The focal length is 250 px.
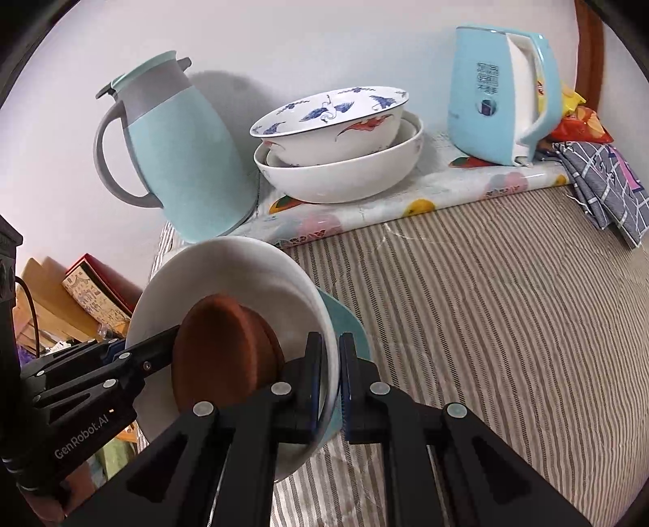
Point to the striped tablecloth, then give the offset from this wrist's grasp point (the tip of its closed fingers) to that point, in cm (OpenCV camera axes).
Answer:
[486, 324], offset (13.3, 0.6, 5.1)

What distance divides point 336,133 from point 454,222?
0.504 ft

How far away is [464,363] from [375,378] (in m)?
0.128

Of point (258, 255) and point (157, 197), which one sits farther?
point (157, 197)

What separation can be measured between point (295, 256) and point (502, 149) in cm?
30.4

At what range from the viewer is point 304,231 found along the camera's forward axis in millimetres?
246

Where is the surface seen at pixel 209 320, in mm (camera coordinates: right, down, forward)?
(-63, 23, 119)

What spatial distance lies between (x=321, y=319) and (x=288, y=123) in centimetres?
29.4

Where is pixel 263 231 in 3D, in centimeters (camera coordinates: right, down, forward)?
(-7.0, -4.7, 25.5)

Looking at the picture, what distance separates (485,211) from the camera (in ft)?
0.789

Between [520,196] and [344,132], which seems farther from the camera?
[520,196]

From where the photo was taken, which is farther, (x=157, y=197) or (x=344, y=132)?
(x=157, y=197)

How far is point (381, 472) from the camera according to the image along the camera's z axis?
0.459 ft

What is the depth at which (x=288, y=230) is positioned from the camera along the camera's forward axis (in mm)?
248

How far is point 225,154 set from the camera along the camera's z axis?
245 millimetres

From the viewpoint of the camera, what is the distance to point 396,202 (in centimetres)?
24.0

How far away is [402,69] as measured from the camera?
0.267m

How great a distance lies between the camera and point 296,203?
0.978 feet
